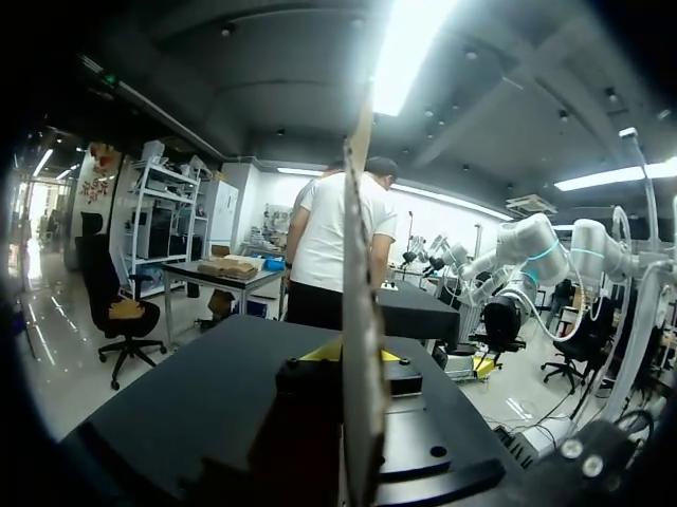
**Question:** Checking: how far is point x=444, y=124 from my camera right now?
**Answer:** 8.7 ft

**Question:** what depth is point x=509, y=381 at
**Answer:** 5.0 ft

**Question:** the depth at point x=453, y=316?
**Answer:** 4.0 ft

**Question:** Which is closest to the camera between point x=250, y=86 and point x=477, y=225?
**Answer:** point x=477, y=225

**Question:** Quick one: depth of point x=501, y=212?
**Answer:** 15.0 ft

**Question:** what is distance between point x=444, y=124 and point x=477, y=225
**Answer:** 6.3 ft

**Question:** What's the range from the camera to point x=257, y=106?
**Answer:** 9.7 ft

